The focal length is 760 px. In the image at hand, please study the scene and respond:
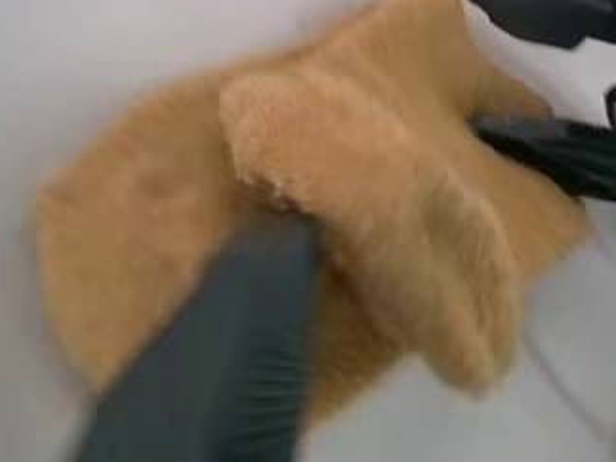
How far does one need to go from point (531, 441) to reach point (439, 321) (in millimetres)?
100

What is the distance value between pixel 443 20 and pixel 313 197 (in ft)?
0.366

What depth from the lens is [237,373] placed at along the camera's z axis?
0.073 metres

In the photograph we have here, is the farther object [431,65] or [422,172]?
[431,65]

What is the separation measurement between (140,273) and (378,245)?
0.038 m

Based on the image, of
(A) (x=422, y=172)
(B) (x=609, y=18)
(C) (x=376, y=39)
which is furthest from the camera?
(B) (x=609, y=18)

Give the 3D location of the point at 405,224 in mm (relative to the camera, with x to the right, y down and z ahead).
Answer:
(15, -1, 115)

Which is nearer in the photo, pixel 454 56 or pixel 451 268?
pixel 451 268

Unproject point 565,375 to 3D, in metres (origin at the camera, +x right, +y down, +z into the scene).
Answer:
(0.079, 0.044, 0.227)

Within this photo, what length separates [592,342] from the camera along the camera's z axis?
0.807 feet

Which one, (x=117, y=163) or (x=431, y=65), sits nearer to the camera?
(x=117, y=163)

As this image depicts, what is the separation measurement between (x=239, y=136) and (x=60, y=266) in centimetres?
3.4

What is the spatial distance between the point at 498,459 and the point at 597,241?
4.76 inches

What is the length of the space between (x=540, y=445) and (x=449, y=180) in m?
0.114

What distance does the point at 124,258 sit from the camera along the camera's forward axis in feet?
0.408

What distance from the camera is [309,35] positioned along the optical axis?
20.7cm

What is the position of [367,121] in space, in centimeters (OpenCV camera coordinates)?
(1.0, -1.8, 12.1)

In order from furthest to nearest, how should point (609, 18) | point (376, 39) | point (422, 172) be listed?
point (609, 18) → point (376, 39) → point (422, 172)

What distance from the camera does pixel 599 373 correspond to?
0.787 ft

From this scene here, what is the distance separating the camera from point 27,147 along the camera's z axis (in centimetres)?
13.6

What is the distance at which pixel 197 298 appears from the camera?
0.296ft

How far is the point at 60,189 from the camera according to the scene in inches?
4.98

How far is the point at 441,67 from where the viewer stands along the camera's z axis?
205mm
